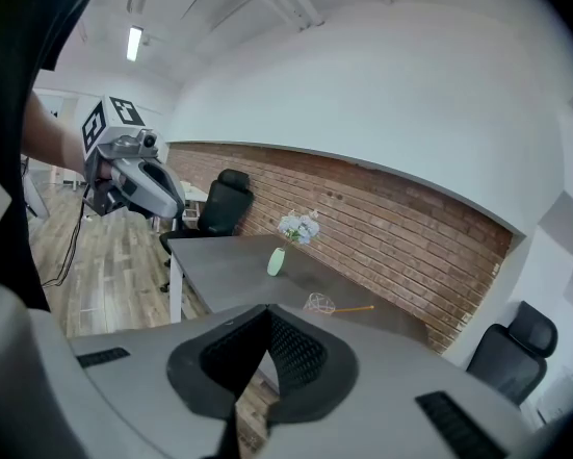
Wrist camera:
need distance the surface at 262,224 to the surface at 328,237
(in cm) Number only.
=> 58.1
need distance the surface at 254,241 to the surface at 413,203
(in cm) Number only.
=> 96.7
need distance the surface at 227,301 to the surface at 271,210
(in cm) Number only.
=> 92.6
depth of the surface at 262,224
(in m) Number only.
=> 1.343
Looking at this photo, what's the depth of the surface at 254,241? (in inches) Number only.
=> 38.6
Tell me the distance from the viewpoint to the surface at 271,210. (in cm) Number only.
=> 128.9
